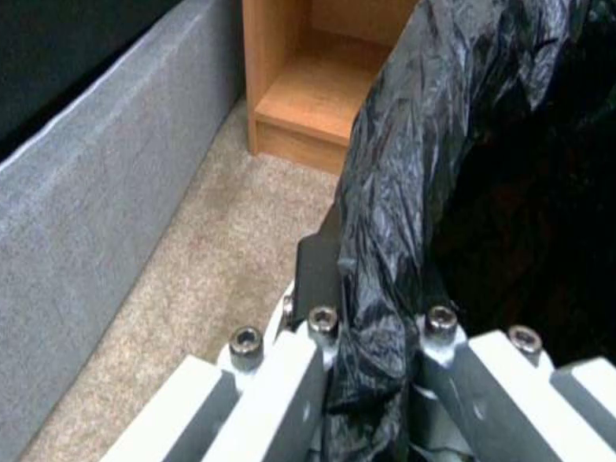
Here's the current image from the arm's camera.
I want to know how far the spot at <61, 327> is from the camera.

39.9 cm.

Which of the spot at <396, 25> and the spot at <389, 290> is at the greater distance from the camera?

The spot at <396, 25>.

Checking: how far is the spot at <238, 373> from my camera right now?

9.3 cm.

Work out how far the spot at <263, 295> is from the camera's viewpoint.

52.1 cm.

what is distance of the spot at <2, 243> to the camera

32.2 cm.

